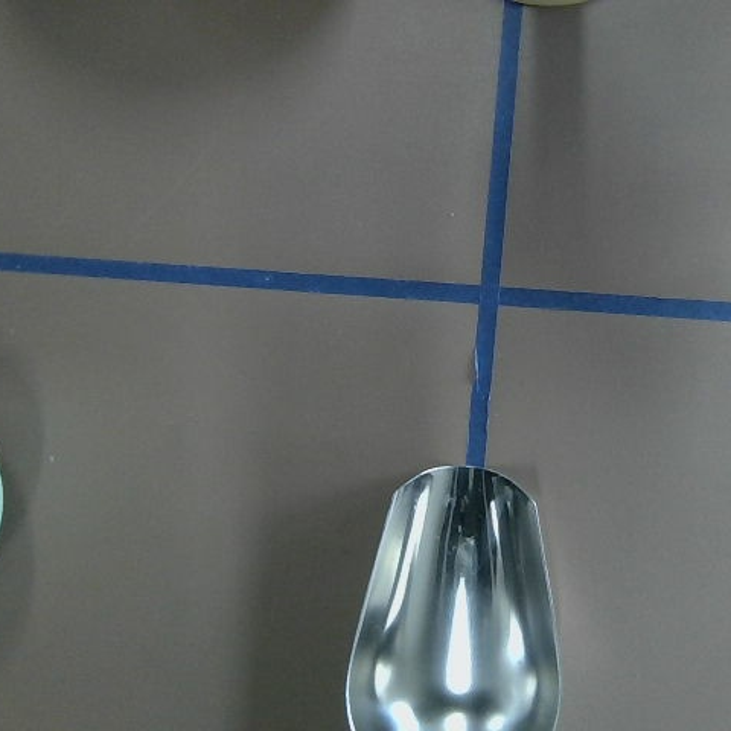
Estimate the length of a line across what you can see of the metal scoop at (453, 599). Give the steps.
Actual size ≈ 9.0 cm
Edges: (366, 599), (550, 599)
Apparent size = 550 − 366 = 184 px
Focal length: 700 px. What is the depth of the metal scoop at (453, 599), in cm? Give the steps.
Distance = focal length × actual size ÷ apparent size = 700 × 9.0 ÷ 184 = 34.2 cm
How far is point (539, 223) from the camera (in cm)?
37.1
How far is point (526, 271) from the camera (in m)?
0.370
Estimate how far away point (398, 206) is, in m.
0.376
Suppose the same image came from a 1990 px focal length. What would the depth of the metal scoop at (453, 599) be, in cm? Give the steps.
Distance = focal length × actual size ÷ apparent size = 1990 × 9.0 ÷ 184 = 97.3 cm
